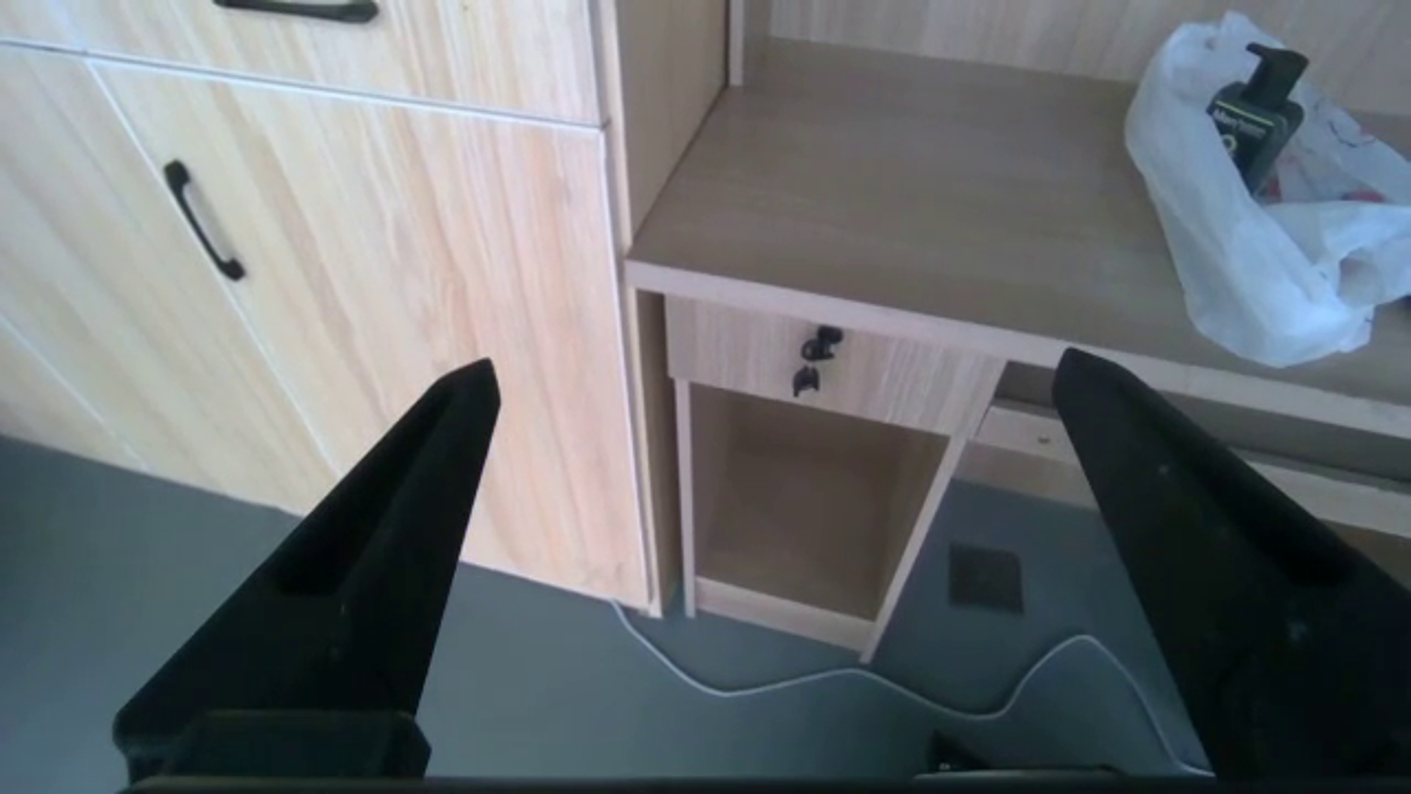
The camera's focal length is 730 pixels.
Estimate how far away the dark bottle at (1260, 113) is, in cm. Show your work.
Real size ≈ 5.7 cm
Endpoints: (1221, 89), (1293, 133)
Apparent size = sqrt((1293 - 1221)^2 + (133 - 89)^2) = 84 px
Depth = focal length * real size / apparent size = 730 * 5.7 / 84 = 49.5 cm
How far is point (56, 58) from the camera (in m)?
0.53
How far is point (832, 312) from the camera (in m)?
0.51
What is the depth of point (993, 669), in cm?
93.2
